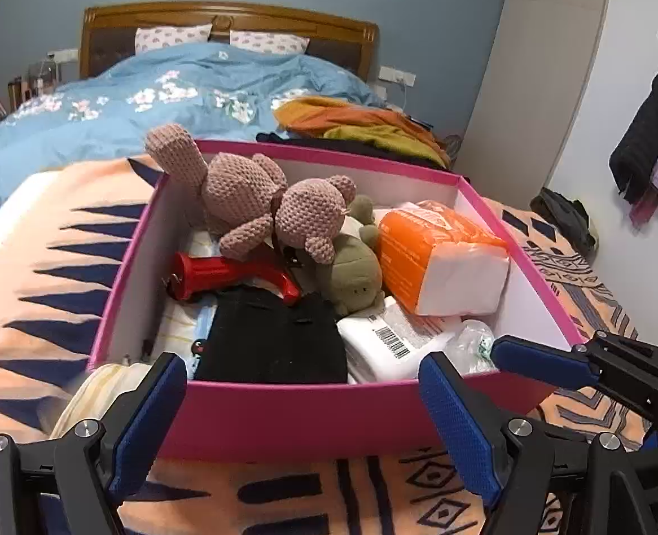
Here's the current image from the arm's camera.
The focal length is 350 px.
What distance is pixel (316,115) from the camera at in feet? about 3.1 ft
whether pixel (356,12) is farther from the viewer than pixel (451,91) no
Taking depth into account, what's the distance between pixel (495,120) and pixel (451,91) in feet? about 1.2 ft
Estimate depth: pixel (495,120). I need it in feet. about 6.4 ft
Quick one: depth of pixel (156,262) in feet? about 0.7 ft
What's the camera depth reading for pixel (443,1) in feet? about 5.4 ft
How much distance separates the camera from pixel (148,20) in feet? about 4.6 ft
